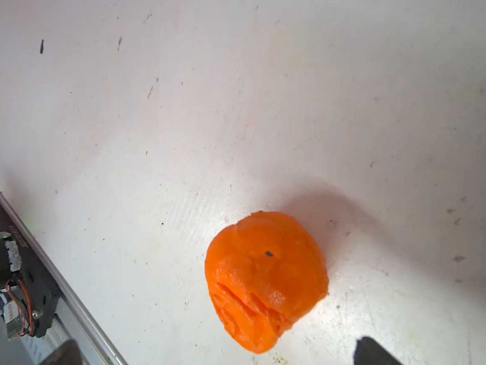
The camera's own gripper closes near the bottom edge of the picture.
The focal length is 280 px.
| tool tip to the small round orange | 1.7 in |
